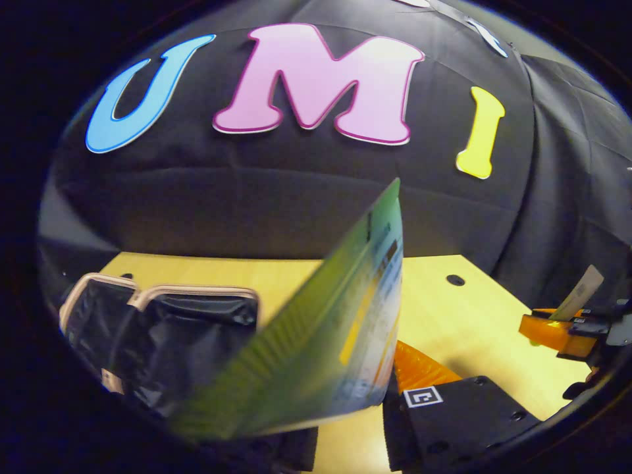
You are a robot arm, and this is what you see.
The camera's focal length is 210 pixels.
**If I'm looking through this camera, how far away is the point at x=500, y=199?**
It's about 46.7 cm away.

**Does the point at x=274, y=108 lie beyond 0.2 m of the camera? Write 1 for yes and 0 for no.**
1

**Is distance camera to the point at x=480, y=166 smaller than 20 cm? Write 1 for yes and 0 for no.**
0

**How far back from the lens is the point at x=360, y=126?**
About 33.0 cm.

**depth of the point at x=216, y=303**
I'd say 29.9 cm.

